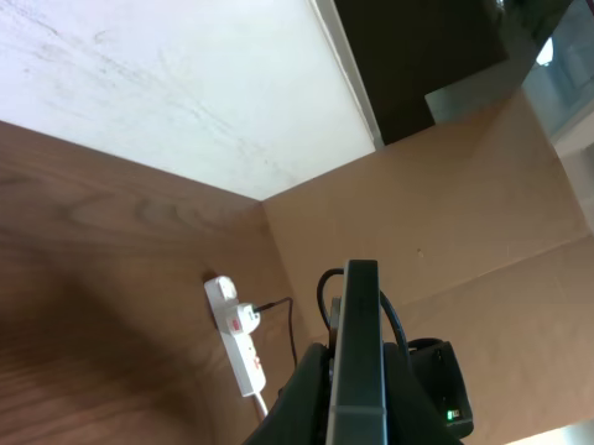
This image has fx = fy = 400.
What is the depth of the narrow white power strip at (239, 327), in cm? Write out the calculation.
True span ≈ 20.9 cm
Endpoints: (221, 275), (262, 388)
Span in the image = √((262 − 221)² + (388 − 275)²) = 120 px
Depth = focal length × true span / span in the image = 400 × 20.9 / 120 = 69.7 cm
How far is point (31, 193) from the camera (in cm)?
43.2
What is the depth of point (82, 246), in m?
0.471
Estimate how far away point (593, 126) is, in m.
2.558
